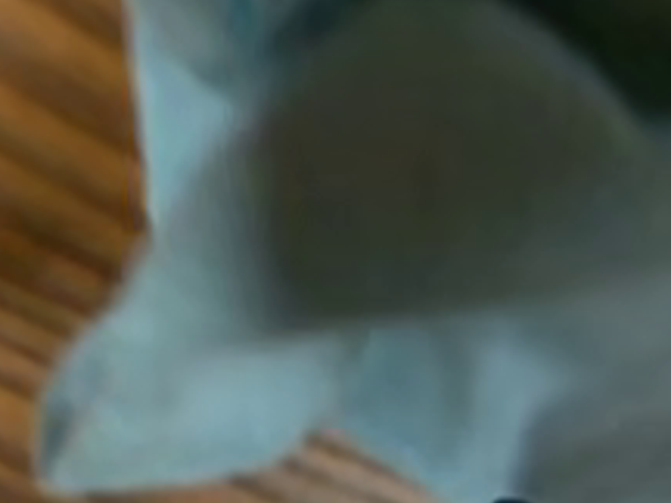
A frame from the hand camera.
Under 2.2 inches from the camera, the spot at pixel (653, 426)?
No.
distance camera the spot at pixel (635, 392)
Use inches.
Around 4.9 inches.
The spot at pixel (57, 153) is how far from the camera in inches?
Around 4.0 inches.
When you look at this photo, can you tell me which of the two, the spot at pixel (355, 150) or the spot at pixel (455, 473), is positioned farther away from the camera that took it?
The spot at pixel (455, 473).
What distance separates the spot at pixel (128, 147) from the camera in inches?
Around 4.0 inches.
How far do you reckon the spot at pixel (455, 473) is from the spot at pixel (355, 150) in inches?
Around 2.0 inches.
Say how far the spot at pixel (635, 392) is from the spot at pixel (380, 398). Use inches.
Around 1.1 inches.
Give me the depth of the spot at pixel (380, 398). Use inches.
Around 4.9 inches.
